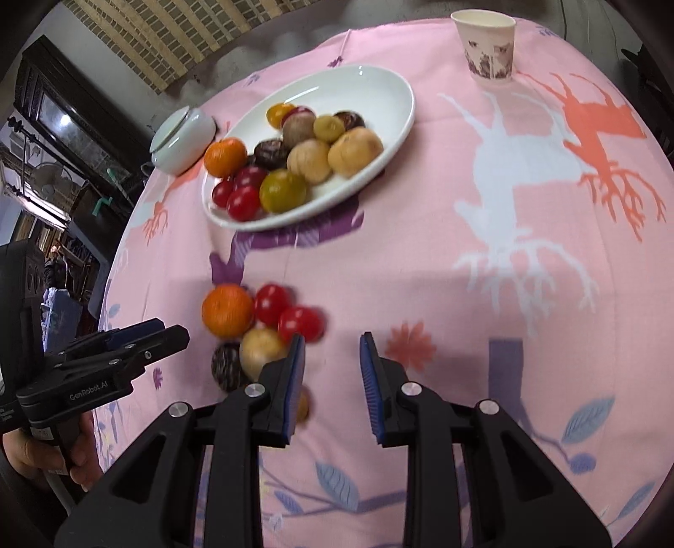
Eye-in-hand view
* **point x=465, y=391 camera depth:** 13.0 centimeters
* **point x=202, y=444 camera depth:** 6.4 centimeters
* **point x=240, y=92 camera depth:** 40.4 centimeters
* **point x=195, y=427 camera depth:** 6.4 centimeters
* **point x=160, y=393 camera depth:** 23.3 centimeters
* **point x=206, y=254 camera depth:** 26.0 centimeters
